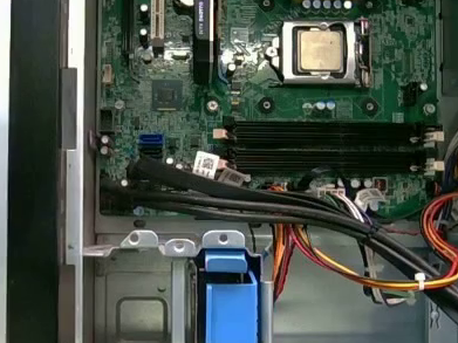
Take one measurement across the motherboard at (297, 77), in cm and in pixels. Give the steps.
Real size ≈ 24.3 cm
Edge pixels: (101, 77), (436, 77)
Apparent size = 436 - 101 = 335 px
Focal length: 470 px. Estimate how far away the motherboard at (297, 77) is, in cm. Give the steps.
Depth = focal length · real size / apparent size = 470 · 24.3 / 335 = 34.1 cm
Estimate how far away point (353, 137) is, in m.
0.33
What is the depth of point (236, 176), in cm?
26.9
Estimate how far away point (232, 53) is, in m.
0.33
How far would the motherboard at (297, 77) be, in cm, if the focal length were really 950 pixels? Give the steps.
Depth = focal length · real size / apparent size = 950 · 24.3 / 335 = 68.9 cm
